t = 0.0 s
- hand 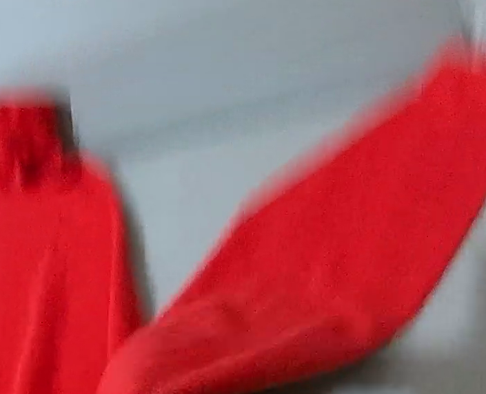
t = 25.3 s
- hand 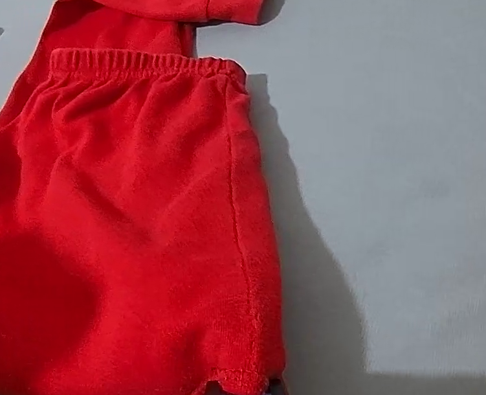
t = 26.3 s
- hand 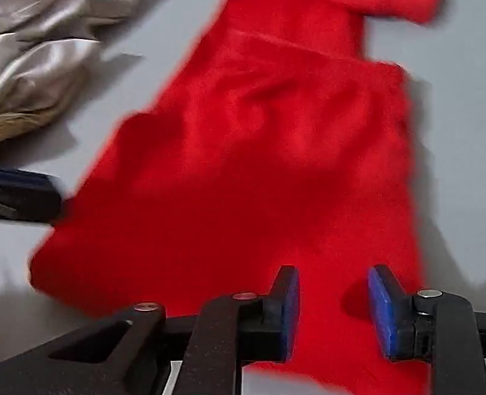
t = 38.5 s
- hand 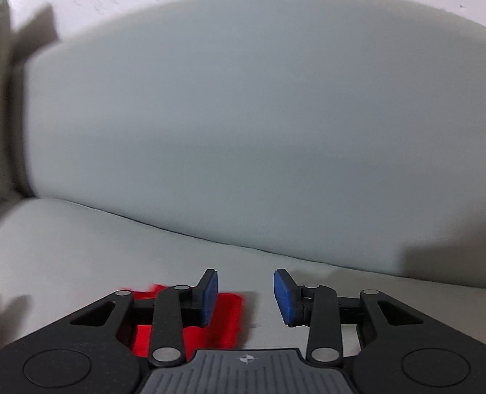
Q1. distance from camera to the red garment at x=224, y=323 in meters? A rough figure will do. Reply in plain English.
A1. Close to 0.22 m.

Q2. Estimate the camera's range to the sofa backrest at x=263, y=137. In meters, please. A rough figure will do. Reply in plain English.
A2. Close to 0.28 m.

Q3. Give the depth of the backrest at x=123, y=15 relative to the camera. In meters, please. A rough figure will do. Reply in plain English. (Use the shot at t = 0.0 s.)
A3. It's about 0.48 m away.

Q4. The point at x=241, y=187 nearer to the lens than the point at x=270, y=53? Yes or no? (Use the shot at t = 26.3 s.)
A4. Yes

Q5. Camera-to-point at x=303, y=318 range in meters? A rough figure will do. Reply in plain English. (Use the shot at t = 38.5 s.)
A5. Roughly 0.09 m from the viewpoint.

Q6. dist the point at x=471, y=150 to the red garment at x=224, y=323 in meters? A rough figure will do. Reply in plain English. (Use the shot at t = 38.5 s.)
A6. Somewhere around 0.31 m.

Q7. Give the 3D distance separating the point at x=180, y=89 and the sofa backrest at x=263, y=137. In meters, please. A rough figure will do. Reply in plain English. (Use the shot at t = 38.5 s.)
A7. 0.11 m

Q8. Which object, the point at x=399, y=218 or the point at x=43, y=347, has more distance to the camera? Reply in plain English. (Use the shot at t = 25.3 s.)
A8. The point at x=399, y=218, it's more distant.

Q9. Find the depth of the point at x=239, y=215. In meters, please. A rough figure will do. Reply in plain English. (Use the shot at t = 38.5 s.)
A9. Roughly 0.31 m.

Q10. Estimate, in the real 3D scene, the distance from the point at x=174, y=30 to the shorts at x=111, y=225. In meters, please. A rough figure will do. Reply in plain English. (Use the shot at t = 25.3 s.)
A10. Approximately 0.22 m.

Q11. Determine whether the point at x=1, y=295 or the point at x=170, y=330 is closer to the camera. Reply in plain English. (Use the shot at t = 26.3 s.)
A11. the point at x=170, y=330

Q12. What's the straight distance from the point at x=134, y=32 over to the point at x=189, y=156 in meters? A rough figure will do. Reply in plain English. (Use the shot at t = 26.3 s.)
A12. Close to 0.23 m.

